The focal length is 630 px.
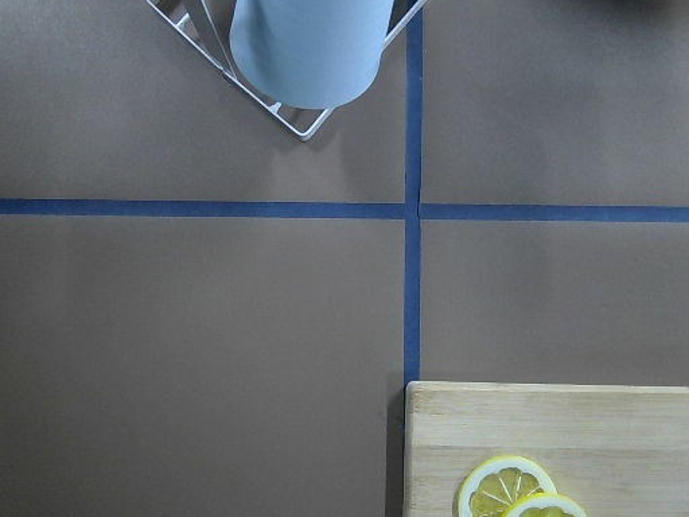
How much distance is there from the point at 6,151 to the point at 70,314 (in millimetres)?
111

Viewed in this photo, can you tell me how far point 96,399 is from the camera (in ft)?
1.25

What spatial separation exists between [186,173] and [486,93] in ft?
0.65

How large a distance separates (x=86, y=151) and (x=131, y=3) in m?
0.10

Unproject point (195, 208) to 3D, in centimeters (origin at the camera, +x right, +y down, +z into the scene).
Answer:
(-9.4, -3.2, 39.3)

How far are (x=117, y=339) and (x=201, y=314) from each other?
0.178ft

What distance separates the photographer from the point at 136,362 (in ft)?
1.26

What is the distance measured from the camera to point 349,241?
394mm

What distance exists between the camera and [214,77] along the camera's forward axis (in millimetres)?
399

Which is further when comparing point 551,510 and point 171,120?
point 171,120

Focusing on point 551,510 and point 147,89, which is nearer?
point 551,510

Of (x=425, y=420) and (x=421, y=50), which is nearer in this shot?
(x=425, y=420)

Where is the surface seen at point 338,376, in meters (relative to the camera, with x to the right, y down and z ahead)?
(-0.004, 0.073, 0.388)

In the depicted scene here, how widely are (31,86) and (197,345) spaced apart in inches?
7.68

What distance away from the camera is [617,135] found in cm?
40.4

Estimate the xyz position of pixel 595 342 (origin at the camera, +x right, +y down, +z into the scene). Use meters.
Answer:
(0.156, 0.053, 0.395)

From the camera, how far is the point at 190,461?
38.1cm

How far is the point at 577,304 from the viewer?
396mm

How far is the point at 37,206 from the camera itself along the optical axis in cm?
38.9

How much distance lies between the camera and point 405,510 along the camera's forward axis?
37.4cm

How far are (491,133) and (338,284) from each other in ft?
0.45
